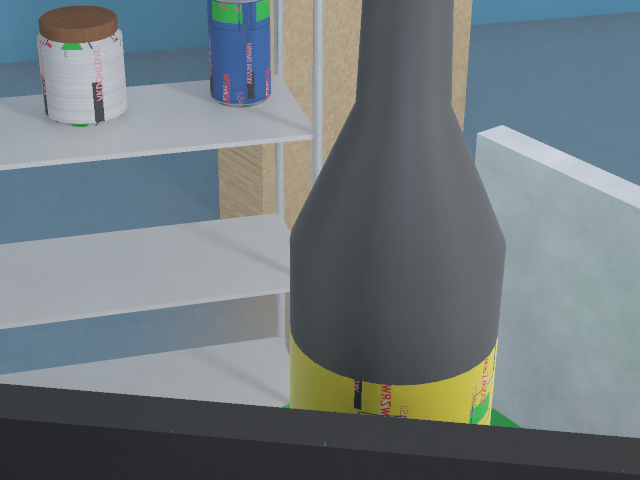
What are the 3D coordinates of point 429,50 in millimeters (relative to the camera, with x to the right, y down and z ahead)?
(34, -59, 381)

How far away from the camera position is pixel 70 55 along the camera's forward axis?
121.3cm

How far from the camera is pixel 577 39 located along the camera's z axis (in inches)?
144.00

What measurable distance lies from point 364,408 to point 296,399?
0.035 m

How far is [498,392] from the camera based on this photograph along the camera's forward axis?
0.734 meters

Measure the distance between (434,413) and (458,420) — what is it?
1.2 cm

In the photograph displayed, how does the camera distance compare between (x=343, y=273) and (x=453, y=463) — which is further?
(x=343, y=273)

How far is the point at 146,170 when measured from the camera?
2837 millimetres

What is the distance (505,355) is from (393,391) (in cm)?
31.6

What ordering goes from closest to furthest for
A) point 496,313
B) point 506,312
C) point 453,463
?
point 453,463 < point 496,313 < point 506,312

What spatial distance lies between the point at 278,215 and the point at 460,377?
1.062 m

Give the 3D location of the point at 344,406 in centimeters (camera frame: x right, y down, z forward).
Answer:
(0.9, 5.8, 42.3)

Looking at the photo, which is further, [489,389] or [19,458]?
[489,389]

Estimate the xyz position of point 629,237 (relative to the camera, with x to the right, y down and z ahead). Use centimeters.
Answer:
(15.6, -0.1, 61.3)

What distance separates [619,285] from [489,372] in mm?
216

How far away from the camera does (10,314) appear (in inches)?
50.14

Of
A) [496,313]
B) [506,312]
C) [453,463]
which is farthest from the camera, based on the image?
[506,312]

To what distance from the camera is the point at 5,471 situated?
289 millimetres

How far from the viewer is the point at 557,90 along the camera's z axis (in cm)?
329.6

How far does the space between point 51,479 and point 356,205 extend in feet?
0.489

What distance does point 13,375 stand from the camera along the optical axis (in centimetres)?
148.6

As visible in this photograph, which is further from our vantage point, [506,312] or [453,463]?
[506,312]

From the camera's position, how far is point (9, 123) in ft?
4.143
